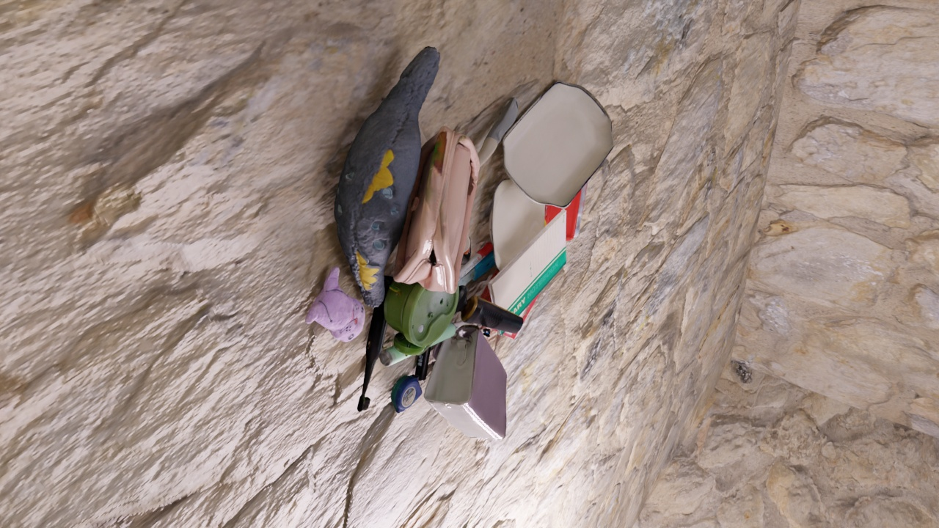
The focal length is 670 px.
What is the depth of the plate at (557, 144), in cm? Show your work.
Edges: (595, 98), (520, 189)
True span parallel to the image plane ≈ 20.4 cm
Span in pixels = √((595 - 520)² + (189 - 98)²) = 118 px
Depth = focal length · true span / span in pixels = 670 · 20.4 / 118 = 115.8 cm
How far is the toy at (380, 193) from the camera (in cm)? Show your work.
Edges: (432, 46), (366, 306)
True span parallel to the image plane ≈ 33.7 cm
Span in pixels = √((432 - 366)² + (306 - 46)²) = 268 px
Depth = focal length · true span / span in pixels = 670 · 33.7 / 268 = 84.3 cm
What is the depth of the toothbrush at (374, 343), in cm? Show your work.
Edges: (385, 276), (363, 410)
True span parallel to the image plane ≈ 19.9 cm
Span in pixels = √((385 - 363)² + (410 - 276)²) = 136 px
Depth = focal length · true span / span in pixels = 670 · 19.9 / 136 = 98.0 cm
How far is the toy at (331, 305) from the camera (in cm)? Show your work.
Edges: (338, 267), (307, 323)
True span parallel to the image plane ≈ 8.5 cm
Span in pixels = √((338 - 307)² + (323 - 267)²) = 64 px
Depth = focal length · true span / span in pixels = 670 · 8.5 / 64 = 89.0 cm
